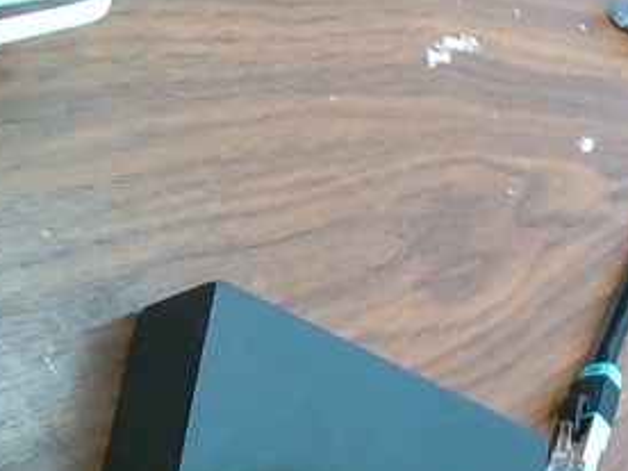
In terms of distance from the camera, by what margin does point (540, 133) exceed point (39, 251)?
Answer: around 5.0 inches
Checking: how far is point (269, 124) from point (540, 133)?
Answer: around 4.5 inches
the camera and point (624, 139) less than 7 inches apart?
Answer: no
Is point (58, 78) or is point (269, 124) the farther one from the camera?
Answer: point (269, 124)
How far is it from point (408, 433) over to point (624, 139)?
Answer: around 7.5 inches
How far does point (58, 78) sit from point (89, 69)?
Answer: around 0.3 inches
